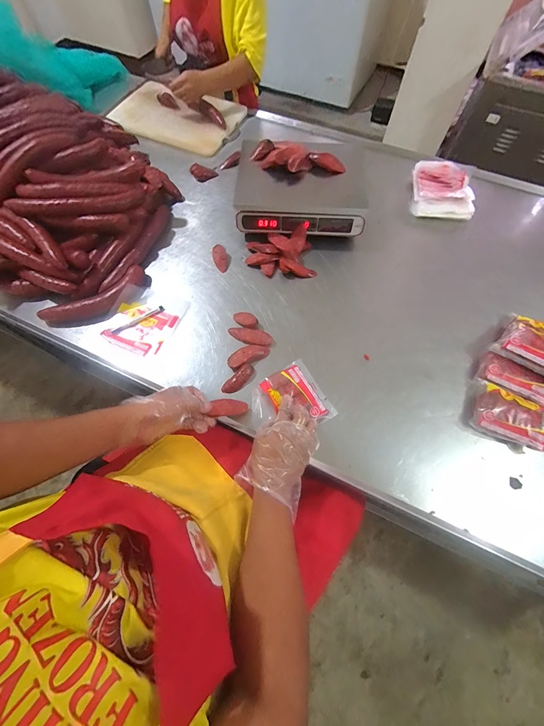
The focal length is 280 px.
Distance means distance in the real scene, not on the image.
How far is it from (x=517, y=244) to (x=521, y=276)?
155mm

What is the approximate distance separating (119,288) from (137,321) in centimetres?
9.2

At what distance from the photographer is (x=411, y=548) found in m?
1.183

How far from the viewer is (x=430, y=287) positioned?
768 mm

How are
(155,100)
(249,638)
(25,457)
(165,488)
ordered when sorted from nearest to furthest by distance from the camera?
(249,638) → (25,457) → (165,488) → (155,100)

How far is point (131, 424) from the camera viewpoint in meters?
0.464

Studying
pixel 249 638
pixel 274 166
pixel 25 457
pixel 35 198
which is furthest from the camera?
pixel 274 166

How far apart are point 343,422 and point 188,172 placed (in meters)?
0.933

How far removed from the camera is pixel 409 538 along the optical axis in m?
1.190

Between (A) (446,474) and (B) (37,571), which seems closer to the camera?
(B) (37,571)

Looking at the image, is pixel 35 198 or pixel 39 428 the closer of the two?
pixel 39 428

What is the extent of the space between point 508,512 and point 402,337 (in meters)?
0.407

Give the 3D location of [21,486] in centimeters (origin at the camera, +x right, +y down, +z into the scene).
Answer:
(-35.2, 17.3, 39.8)

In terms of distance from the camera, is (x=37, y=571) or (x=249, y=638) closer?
(x=37, y=571)

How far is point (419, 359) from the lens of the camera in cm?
67.5

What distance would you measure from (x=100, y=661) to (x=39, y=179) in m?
0.905

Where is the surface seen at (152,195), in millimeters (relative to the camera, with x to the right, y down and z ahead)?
(-343, -481, 812)

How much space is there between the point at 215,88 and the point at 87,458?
1241mm

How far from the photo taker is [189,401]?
0.527 meters

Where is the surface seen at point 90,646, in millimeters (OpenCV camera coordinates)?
(-138, 216, 216)

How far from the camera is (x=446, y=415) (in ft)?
2.027

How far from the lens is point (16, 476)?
1.274 feet

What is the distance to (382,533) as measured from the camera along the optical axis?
1.220 m
